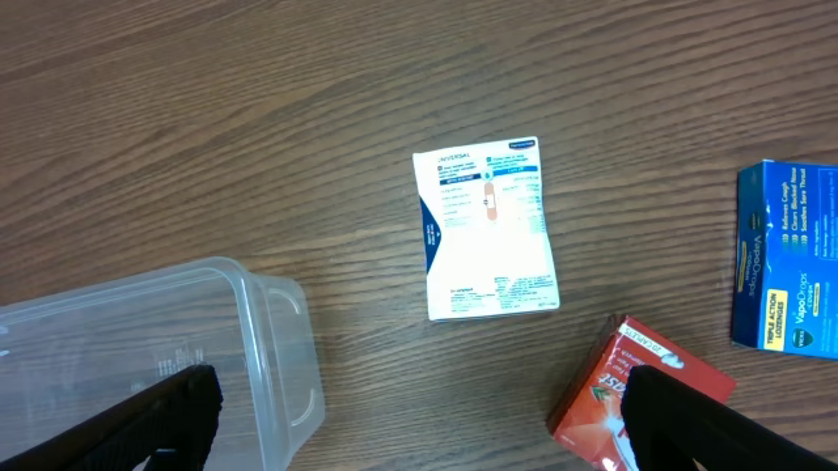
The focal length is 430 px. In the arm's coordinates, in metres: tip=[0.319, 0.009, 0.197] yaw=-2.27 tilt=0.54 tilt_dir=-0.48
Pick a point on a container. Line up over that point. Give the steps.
Container: pixel (100, 339)
Where the gripper would land: (452, 317)
Offset right in the picture ≈ -0.288 m
Offset up in the picture ≈ -0.028 m
Picture right, in the arm's axes = (cos(yaw), sin(yaw)) = (cos(-2.27), sin(-2.27)) = (-0.644, -0.765)
Picture up, in the arm's axes = (-sin(yaw), cos(yaw)) = (0.765, -0.644)
Move = offset right × picture right + offset up × picture up = -0.288 × (-0.644, -0.765) + (-0.028) × (0.765, -0.644) = (0.164, 0.238) m
New position = tip + move = (0.319, 0.009) + (0.164, 0.238) = (0.483, 0.247) m
Distance to move = √(0.164² + 0.238²) = 0.289 m
Already lined up (within 0.02 m)? 0.289 ≥ 0.02, so no
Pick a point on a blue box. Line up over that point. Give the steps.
Blue box: pixel (787, 267)
Where the gripper would land: (452, 317)
Offset right in the picture ≈ 0.193 m
Offset up in the picture ≈ 0.032 m
Picture right, in the arm's axes = (cos(yaw), sin(yaw)) = (cos(-2.27), sin(-2.27)) = (-0.644, -0.765)
Picture up, in the arm's axes = (-sin(yaw), cos(yaw)) = (0.765, -0.644)
Move = offset right × picture right + offset up × picture up = 0.193 × (-0.644, -0.765) + 0.032 × (0.765, -0.644) = (-0.100, -0.168) m
New position = tip + move = (0.319, 0.009) + (-0.100, -0.168) = (0.219, -0.159) m
Distance to move = √((-0.100)² + (-0.168)²) = 0.196 m
Already lined up (within 0.02 m)? 0.196 ≥ 0.02, so no
